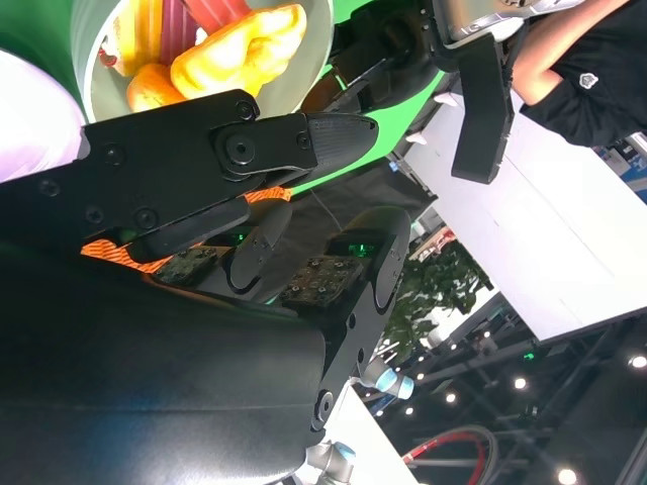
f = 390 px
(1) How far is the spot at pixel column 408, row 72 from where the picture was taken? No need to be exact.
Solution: 0.3 m
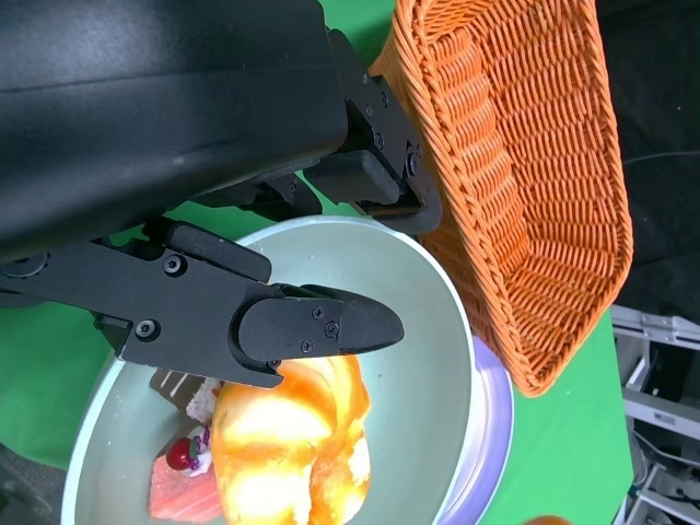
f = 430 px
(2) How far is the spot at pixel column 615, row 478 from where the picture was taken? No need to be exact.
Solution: 0.6 m
